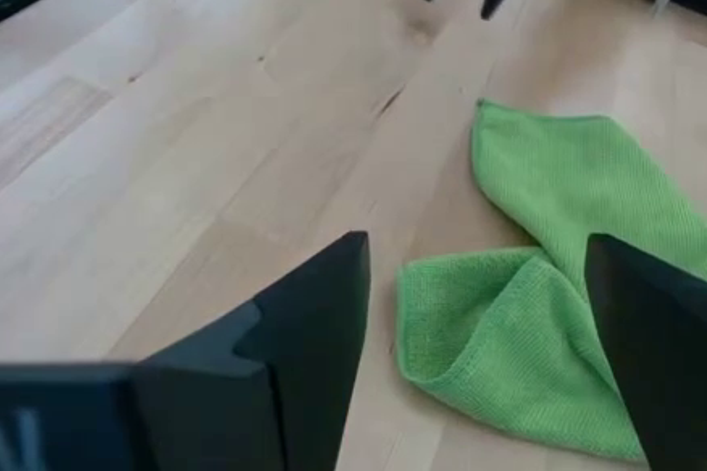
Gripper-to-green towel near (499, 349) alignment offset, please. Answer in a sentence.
It needs 1.9 cm right and 9.3 cm down.
